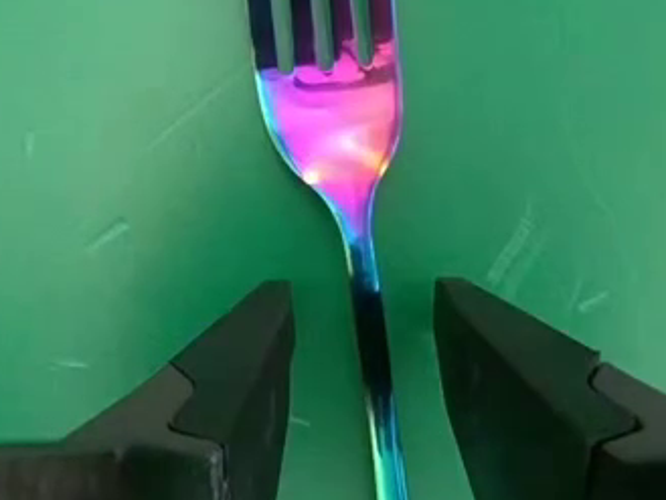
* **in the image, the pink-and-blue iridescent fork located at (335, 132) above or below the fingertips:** Above
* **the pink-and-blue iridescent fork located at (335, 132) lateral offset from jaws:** 0.4 centimetres to the left
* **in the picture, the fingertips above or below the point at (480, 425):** Above
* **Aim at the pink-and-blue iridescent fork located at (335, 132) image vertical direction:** Up
